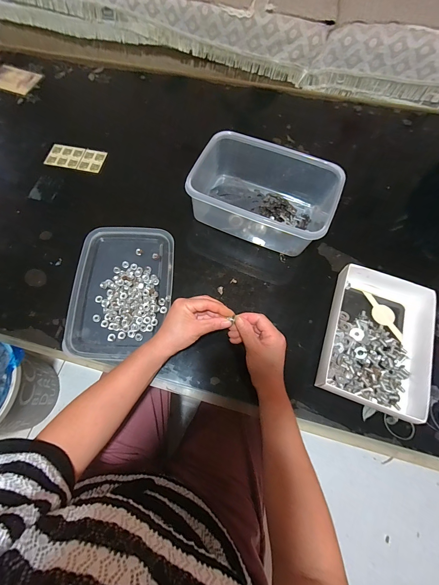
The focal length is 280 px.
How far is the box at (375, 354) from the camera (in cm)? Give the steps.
Edges: (397, 277), (370, 407)
Physical size ≈ 20.9 cm
Size in pixels = √((397 − 370)² + (407 − 277)²) = 133 px
Depth = focal length × physical size / size in pixels = 280 × 20.9 / 133 = 44.0 cm
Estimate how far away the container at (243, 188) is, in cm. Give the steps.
Edges: (190, 169), (333, 218)
Physical size ≈ 28.1 cm
Size in pixels = √((333 − 190)² + (218 − 169)²) = 151 px
Depth = focal length × physical size / size in pixels = 280 × 28.1 / 151 = 52.1 cm
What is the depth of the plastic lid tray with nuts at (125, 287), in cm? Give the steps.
Edges: (116, 227), (116, 364)
Physical size ≈ 24.0 cm
Size in pixels = 364 − 227 = 137 px
Depth = focal length × physical size / size in pixels = 280 × 24.0 / 137 = 49.1 cm
